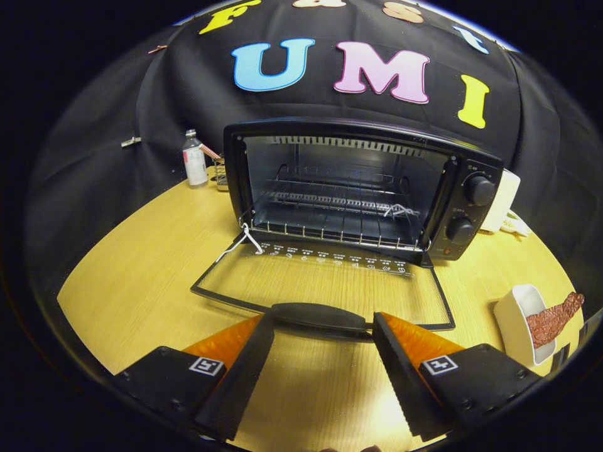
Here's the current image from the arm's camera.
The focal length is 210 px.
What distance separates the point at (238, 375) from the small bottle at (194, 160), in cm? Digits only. 56.6
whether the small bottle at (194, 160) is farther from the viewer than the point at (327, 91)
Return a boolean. False
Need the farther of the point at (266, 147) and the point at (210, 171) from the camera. point at (210, 171)
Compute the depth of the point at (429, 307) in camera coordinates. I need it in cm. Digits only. 19.6
